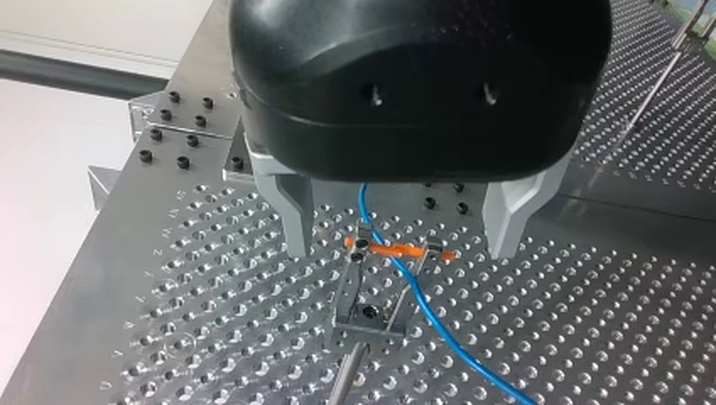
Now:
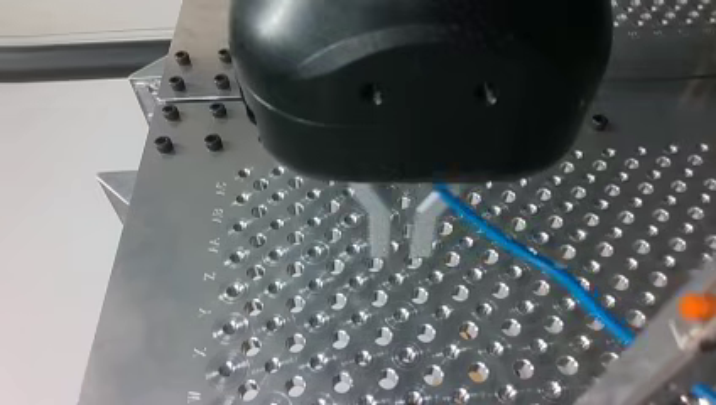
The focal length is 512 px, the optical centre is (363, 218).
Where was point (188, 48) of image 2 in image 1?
[180, 90]
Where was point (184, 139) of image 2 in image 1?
[162, 155]
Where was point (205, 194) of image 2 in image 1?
[167, 198]
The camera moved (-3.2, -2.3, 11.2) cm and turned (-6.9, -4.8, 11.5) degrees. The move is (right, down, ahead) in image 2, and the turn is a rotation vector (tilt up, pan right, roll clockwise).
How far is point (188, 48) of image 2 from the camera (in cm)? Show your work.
Same point in image 1: (180, 90)
Lens distortion: small
With the camera's turn undone = (180, 90) rotated by (6.9, 4.8, -11.5) degrees = (194, 63)
Disparity in y = 63 - 48 = 15 px
Pixels from centre = 63 - 218 = -155 px
Depth = (focal length * move down - pixels from centre * move ahead) / disparity = (512 * (-2.3) - (-155) * 11.2) / 15 = (-1177.6 - (-1736)) / 15 = 558.4 / 15 = 37.2 cm
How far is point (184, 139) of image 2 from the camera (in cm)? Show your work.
Same point in image 1: (162, 155)
Lens distortion: small
With the camera's turn undone = (162, 155) rotated by (6.9, 4.8, -11.5) degrees = (192, 131)
Disparity in x = 192 - 184 = 8 px, too small to triangulate
Depth by eye ≈ 32.0 cm
